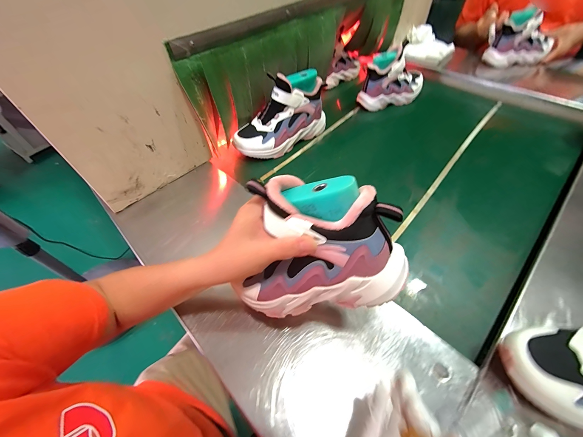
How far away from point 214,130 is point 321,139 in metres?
0.29

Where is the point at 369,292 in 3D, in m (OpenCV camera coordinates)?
(0.080, 0.076, 0.260)

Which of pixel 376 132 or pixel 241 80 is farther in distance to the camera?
pixel 376 132

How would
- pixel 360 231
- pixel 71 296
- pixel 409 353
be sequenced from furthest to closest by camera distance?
pixel 409 353 > pixel 71 296 > pixel 360 231

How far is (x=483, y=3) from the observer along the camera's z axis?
992 millimetres

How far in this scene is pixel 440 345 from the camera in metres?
0.33

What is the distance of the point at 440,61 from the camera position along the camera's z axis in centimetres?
83.9

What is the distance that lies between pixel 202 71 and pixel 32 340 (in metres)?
0.47

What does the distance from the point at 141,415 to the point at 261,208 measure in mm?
227

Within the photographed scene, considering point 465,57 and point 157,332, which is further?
point 157,332

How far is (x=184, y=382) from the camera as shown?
1.577ft

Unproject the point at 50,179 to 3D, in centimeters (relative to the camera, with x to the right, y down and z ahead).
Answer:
(-176.0, -28.7, 184.1)

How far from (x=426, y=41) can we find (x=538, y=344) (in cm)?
105.3

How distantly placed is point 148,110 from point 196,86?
10.0cm

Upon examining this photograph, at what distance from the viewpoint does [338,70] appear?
84.6 centimetres

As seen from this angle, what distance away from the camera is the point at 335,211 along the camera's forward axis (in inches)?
9.53

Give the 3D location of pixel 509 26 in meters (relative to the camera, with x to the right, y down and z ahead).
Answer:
(0.648, -0.571, 0.748)

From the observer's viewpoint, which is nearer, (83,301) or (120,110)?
(83,301)

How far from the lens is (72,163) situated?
0.42m

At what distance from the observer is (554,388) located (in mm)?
260

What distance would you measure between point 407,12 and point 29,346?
1.22 metres

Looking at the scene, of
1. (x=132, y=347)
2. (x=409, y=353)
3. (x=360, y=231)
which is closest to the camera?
(x=360, y=231)

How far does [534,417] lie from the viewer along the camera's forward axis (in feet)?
0.91
